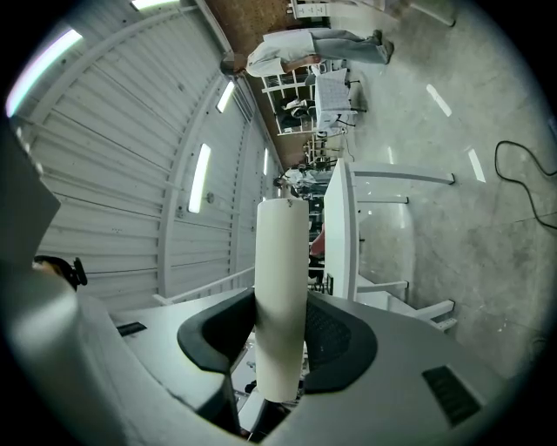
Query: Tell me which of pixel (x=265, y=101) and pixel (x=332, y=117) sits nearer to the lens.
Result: Pixel (x=332, y=117).
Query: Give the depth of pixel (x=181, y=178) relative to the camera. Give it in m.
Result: 1.59 m.
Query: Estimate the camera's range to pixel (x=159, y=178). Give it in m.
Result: 1.41 m.
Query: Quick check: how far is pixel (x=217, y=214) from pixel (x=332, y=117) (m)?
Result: 2.80 m.
